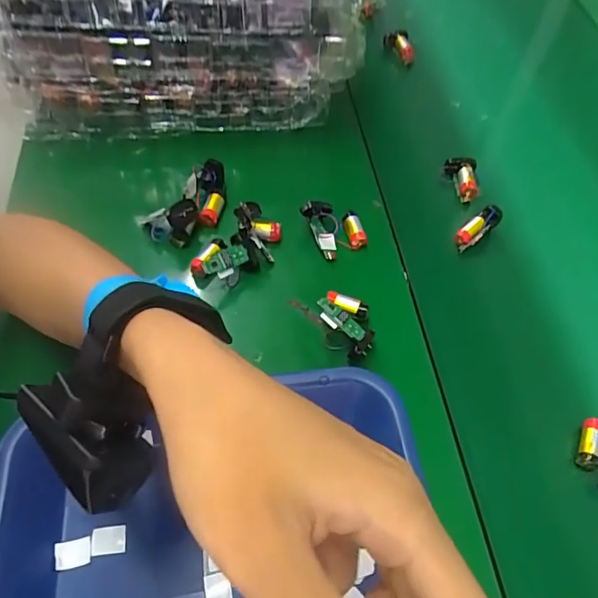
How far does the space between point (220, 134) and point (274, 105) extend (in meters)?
0.062

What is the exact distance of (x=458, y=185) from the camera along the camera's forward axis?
0.498 m

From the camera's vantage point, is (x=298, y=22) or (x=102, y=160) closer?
(x=298, y=22)

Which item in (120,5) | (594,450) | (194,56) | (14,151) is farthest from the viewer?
(14,151)

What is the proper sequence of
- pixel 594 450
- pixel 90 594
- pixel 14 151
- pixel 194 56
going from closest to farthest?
pixel 90 594
pixel 594 450
pixel 194 56
pixel 14 151

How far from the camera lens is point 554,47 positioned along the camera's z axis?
0.862m

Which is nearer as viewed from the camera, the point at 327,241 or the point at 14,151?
the point at 327,241

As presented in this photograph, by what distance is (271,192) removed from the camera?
0.545 meters

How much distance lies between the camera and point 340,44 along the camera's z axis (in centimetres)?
46.5

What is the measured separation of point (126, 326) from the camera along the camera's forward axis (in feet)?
0.660

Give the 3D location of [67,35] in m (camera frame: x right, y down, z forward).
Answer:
(-0.183, -0.209, 0.414)

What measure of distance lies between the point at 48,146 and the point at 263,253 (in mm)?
243

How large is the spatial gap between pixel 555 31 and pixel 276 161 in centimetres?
67.0

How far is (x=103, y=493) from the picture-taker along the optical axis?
0.650 feet

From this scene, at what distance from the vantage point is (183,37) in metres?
0.432

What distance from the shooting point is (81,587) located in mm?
280

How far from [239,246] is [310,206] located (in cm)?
7.6

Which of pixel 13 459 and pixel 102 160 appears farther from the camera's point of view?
pixel 102 160

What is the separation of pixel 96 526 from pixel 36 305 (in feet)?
0.454

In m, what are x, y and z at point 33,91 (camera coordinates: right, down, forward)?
(-0.233, -0.182, 0.459)

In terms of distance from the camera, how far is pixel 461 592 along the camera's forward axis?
0.445 ft

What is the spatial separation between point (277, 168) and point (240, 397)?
1.336ft

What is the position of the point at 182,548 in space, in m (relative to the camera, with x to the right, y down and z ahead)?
(-0.070, 0.150, 0.287)
